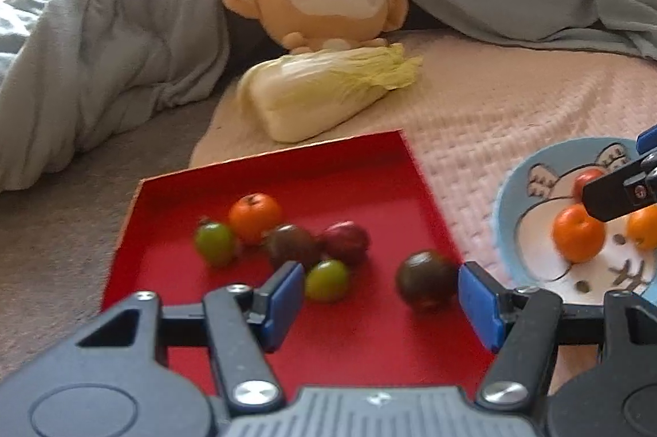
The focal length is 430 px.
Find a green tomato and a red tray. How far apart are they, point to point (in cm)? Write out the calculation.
Green tomato: pixel (328, 281), depth ≈ 25.8 cm
Red tray: pixel (360, 340), depth ≈ 24.3 cm
Offset across the image ≈ 4.0 cm
Depth offset = 25.8 - 24.3 = 1.5 cm
Straight-line distance = sqrt(offset across the image^2 + depth offset^2) = sqrt(4.0^2 + 1.5^2) = 4.3 cm
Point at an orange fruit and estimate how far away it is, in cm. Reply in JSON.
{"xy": [579, 237], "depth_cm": 25.0}
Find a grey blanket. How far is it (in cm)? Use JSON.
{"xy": [58, 67], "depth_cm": 39.3}
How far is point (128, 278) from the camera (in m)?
0.274
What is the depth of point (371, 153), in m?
0.364
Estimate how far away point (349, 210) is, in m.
0.333
